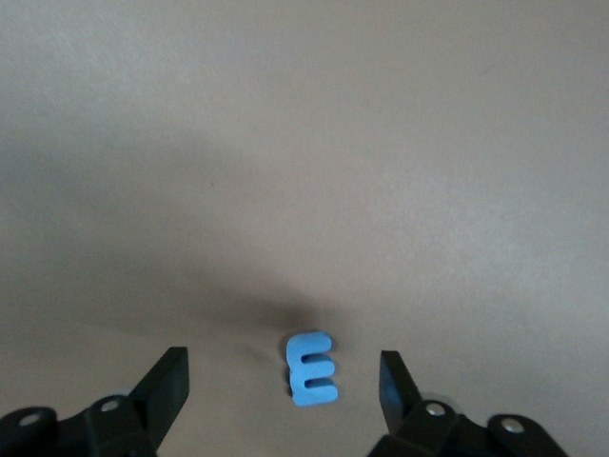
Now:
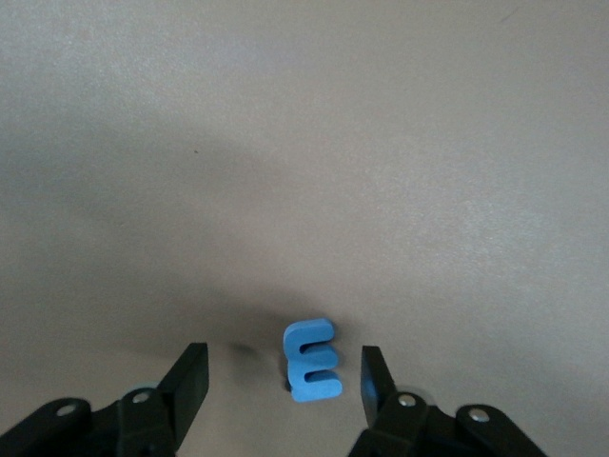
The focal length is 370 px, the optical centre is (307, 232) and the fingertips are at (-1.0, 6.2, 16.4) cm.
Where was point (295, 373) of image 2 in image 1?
[296, 380]
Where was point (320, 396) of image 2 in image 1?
[318, 401]
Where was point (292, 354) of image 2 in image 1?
[294, 363]
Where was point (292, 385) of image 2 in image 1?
[293, 390]
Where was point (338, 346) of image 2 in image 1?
[334, 356]
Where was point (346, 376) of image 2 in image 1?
[342, 383]
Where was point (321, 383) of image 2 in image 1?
[319, 389]
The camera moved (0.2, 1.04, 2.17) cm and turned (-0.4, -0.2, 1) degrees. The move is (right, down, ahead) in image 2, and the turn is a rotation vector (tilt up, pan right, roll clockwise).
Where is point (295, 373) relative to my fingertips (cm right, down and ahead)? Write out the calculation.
Match in image 1: (296, 380)
Lens distortion: small
Without the rotation = (296, 380) rotated by (0.4, 0.2, -1) degrees = (300, 377)
Disparity in x = 300 − 295 = 5 px, too small to triangulate
Estimated depth ≈ 16.9 cm
Right of the camera = (x − centre x) × depth / focal length = (295 − 307) × 16.9 / 370 = -0.5 cm
Down from the camera = (y − centre y) × depth / focal length = (373 − 232) × 16.9 / 370 = 6.4 cm
From the fingertips = (right, down, depth) − fingertips = (-0.5, 6.4, 16.9) − (-1.0, 6.2, 16.4) = (0.5, 0.2, 0.5) cm
Is that point where the fingertips would close? yes
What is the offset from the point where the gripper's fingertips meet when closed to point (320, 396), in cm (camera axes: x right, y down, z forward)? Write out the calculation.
Match in image 1: (318, 401)
Lens distortion: small
Without the rotation = (318, 401) rotated by (0.4, 0.2, -1) degrees = (322, 398)
Disparity in x = 322 − 320 = 2 px, too small to triangulate
Estimated depth ≈ 17.1 cm
Right of the camera = (x − centre x) × depth / focal length = (320 − 307) × 17.1 / 370 = 0.6 cm
Down from the camera = (y − centre y) × depth / focal length = (396 − 232) × 17.1 / 370 = 7.6 cm
From the fingertips = (right, down, depth) − fingertips = (0.6, 7.6, 17.1) − (-1.0, 6.2, 16.4) = (1.6, 1.4, 0.7) cm
Is that point where the fingertips would close? maybe
